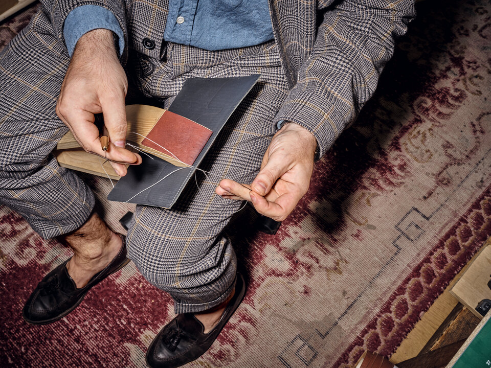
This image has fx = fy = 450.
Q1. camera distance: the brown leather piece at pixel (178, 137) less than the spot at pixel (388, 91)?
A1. Yes.

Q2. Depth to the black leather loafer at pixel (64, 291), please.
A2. Approx. 901 mm.

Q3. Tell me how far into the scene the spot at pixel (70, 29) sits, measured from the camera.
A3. Approx. 669 mm.

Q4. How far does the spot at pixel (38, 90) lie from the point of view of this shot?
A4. Approx. 727 mm.

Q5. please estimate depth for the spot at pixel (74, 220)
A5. Approx. 817 mm.

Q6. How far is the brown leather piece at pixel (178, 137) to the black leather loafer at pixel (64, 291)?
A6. Approx. 462 mm.

